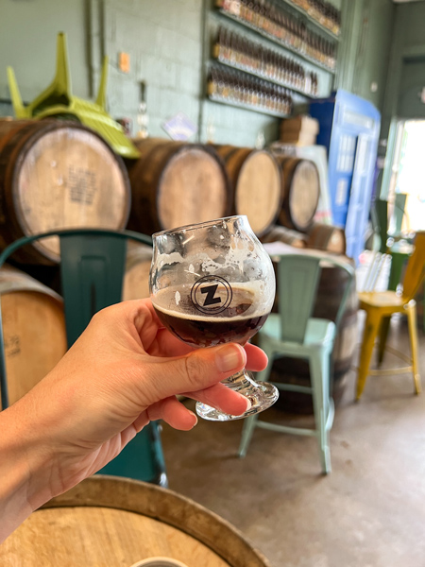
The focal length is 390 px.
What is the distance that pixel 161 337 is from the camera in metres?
0.81

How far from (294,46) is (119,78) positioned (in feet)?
9.10

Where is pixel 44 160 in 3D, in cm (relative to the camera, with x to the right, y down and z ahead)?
(-65, -48, 152)

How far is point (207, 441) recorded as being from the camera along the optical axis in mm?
2129

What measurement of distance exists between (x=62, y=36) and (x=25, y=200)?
95 centimetres

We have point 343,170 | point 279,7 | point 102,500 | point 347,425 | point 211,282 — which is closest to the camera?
point 211,282

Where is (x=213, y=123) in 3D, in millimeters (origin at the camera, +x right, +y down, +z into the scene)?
(14, -1612, 3961)

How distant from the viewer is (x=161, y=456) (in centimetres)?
124

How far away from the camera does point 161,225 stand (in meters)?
2.05

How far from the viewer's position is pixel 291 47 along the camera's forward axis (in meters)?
4.67

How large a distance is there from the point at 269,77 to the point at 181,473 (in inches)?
165

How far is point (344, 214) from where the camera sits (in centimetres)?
624

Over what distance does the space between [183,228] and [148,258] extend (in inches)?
47.8

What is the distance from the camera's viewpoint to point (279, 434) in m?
2.23

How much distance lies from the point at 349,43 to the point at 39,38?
5.44m

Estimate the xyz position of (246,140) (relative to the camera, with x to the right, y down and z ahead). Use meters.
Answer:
(0.39, -1.65, 4.53)

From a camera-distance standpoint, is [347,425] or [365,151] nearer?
[347,425]

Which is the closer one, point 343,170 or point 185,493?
point 185,493

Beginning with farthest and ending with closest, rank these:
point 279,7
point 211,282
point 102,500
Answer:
point 279,7 → point 102,500 → point 211,282

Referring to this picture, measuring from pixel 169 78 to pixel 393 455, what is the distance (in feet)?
10.6

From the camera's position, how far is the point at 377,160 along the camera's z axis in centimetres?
800

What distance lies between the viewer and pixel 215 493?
179cm

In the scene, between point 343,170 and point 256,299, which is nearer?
point 256,299
